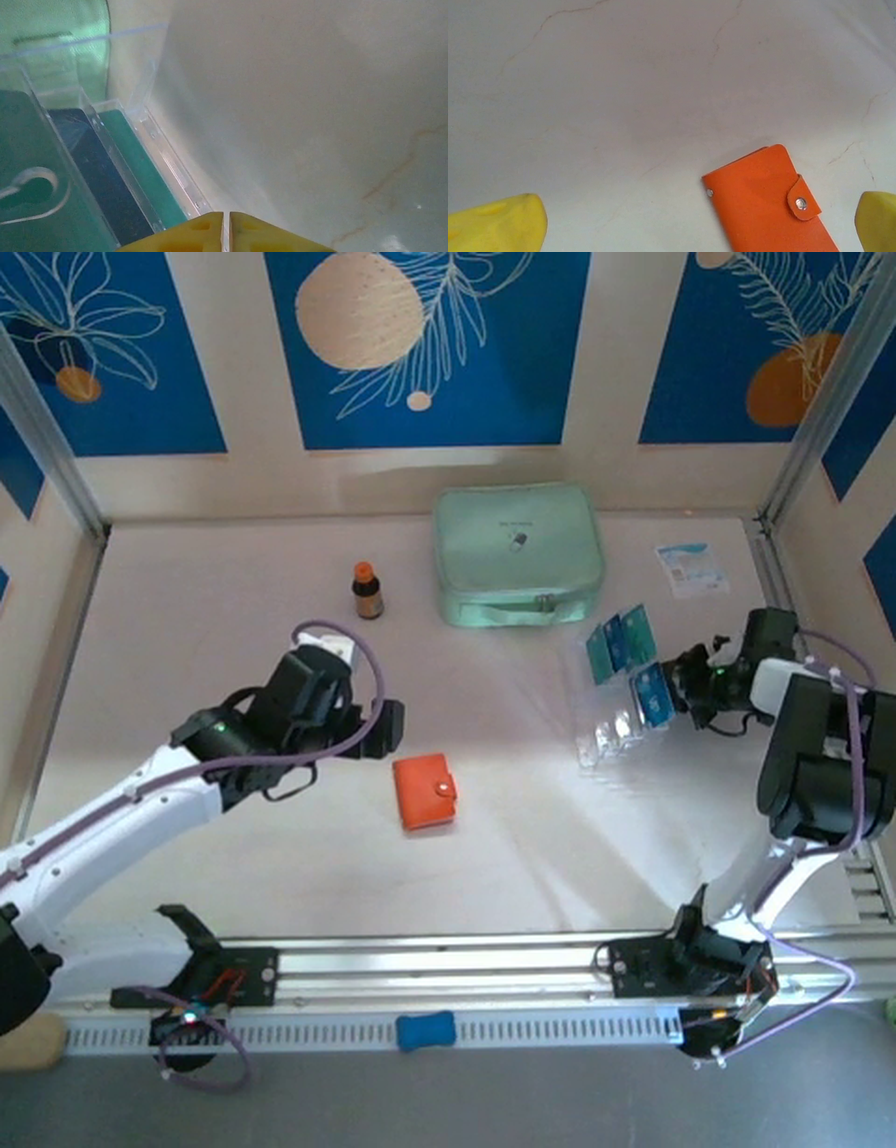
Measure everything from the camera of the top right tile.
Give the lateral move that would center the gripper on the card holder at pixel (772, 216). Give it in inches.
right: 2.3 in
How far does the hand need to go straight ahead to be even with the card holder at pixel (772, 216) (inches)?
around 4.4 in
